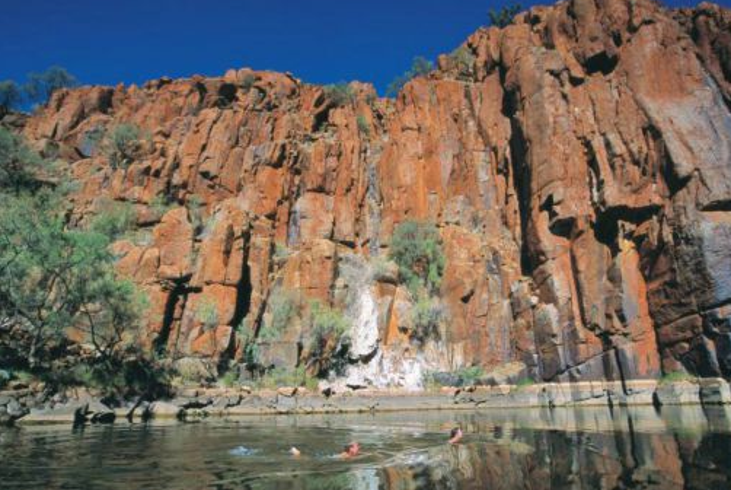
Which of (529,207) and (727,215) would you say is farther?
(529,207)

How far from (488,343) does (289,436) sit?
27.8 meters

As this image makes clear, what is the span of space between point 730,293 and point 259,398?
34731mm

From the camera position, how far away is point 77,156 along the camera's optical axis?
7094cm

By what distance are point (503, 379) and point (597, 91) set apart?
30.3 m

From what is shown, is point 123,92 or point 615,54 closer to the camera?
point 615,54

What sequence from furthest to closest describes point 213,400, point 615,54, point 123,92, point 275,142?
1. point 123,92
2. point 275,142
3. point 615,54
4. point 213,400

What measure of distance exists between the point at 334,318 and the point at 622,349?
24029mm

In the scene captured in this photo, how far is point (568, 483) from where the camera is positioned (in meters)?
10.8

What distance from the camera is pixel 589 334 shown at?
136 feet

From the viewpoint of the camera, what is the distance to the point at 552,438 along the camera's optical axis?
1889 centimetres

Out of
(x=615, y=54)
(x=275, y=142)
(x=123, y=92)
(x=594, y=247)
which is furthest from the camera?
(x=123, y=92)

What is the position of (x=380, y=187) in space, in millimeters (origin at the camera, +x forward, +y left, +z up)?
(64423, -1928, 7094)

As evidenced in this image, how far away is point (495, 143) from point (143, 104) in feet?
164

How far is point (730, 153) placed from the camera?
41319mm

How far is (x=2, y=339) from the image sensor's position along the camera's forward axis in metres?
36.9

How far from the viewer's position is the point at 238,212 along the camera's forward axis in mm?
52713

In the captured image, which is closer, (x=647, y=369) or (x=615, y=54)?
(x=647, y=369)

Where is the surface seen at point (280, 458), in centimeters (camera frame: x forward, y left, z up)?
(1618, 260, -655)

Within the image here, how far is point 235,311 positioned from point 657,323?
35.4 metres

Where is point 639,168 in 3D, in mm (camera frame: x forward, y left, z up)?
(44688, -23971, 6679)

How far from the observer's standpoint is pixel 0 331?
3677 cm

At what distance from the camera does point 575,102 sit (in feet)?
171
